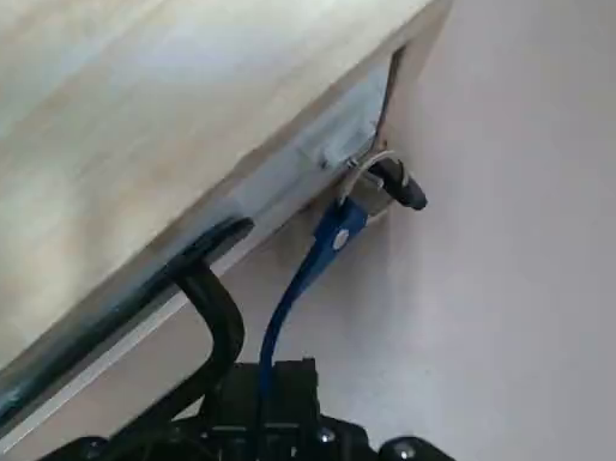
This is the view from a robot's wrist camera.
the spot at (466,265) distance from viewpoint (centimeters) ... 28
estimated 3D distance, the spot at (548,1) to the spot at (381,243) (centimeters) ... 17
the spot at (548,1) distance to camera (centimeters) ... 27
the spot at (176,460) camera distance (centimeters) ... 9
